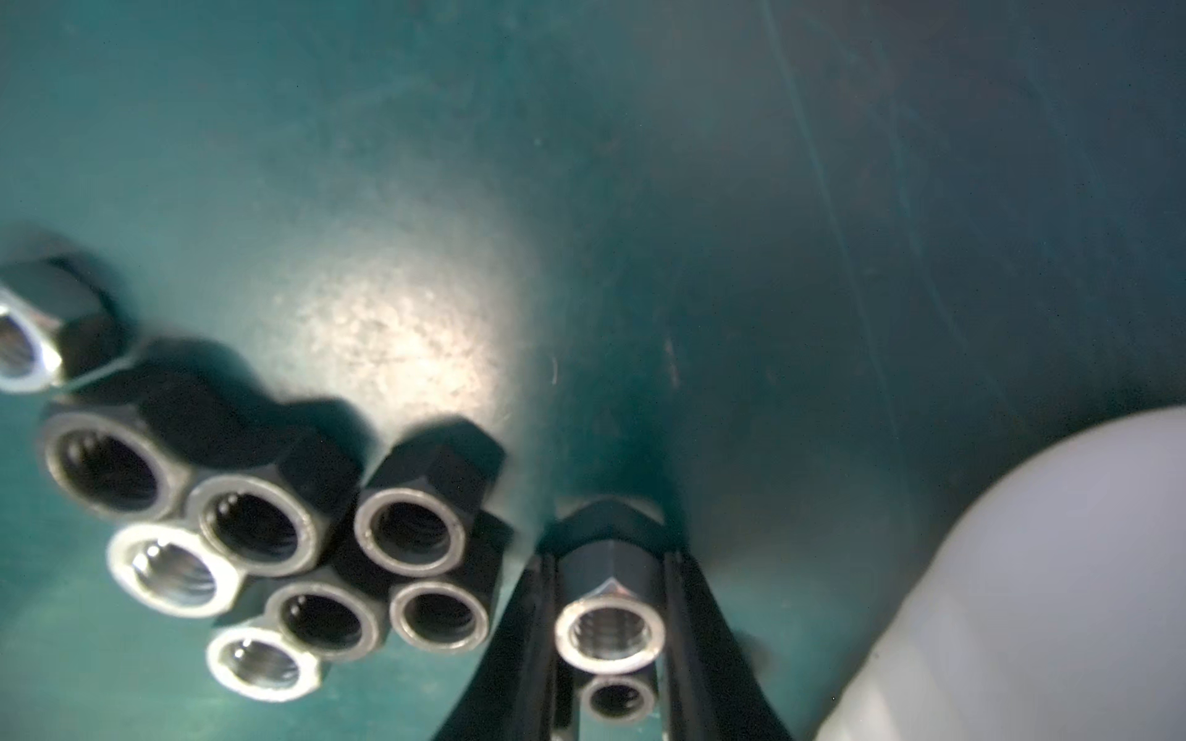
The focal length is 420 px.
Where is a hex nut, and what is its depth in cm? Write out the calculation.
Position in the image: (422, 498)
Opposite edges: (363, 488), (472, 527)
Size in the image = sqrt((472 - 363)^2 + (527 - 488)^2) = 116 px
True size: about 2.1 cm
Depth = focal length * true size / size in the image = 420 * 2.1 / 116 = 7.6 cm
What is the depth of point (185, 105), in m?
0.062
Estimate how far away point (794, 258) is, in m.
0.070
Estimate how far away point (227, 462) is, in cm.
7.3
